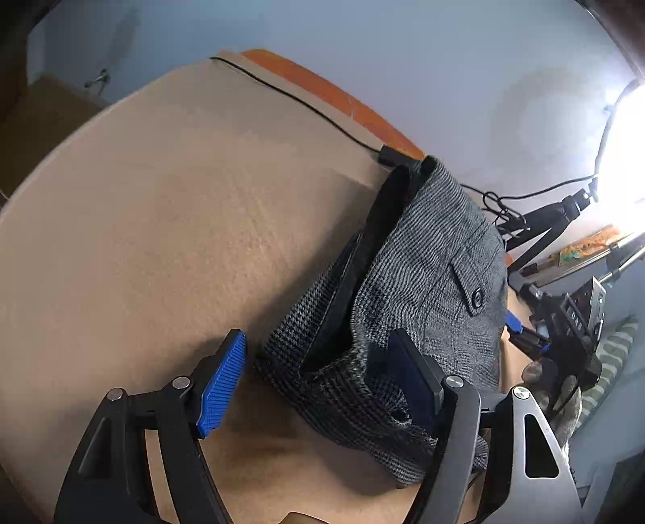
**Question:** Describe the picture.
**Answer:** A black gripper with blue finger pads reaches toward a crumpled dark grey patterned garment on a round tan table, with a bright light and other equipment behind it.

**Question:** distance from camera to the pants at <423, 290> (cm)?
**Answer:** approx. 14.9 cm

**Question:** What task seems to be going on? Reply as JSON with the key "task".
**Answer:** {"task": "handling or folding a garment on a table"}

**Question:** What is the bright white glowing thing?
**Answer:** A lamp

